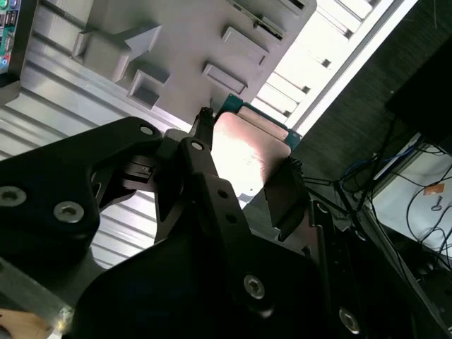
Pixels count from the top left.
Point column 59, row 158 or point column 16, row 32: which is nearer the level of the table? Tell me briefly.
Point column 16, row 32 is lower.
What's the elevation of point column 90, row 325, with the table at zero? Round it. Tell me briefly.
Its height is 0.34 metres.
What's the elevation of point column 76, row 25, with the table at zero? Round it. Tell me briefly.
It's 0.00 metres up.
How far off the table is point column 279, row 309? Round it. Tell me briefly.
It's 0.33 metres up.
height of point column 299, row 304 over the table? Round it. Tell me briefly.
Its height is 0.32 metres.
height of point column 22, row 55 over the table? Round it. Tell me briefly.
Its height is 0.02 metres.
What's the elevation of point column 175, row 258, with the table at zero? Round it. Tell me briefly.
Its height is 0.32 metres.
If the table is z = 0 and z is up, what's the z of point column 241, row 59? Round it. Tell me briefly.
It's 0.00 metres up.
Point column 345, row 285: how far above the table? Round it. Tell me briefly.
It's 0.31 metres up.
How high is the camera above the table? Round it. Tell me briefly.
It's 0.36 metres up.
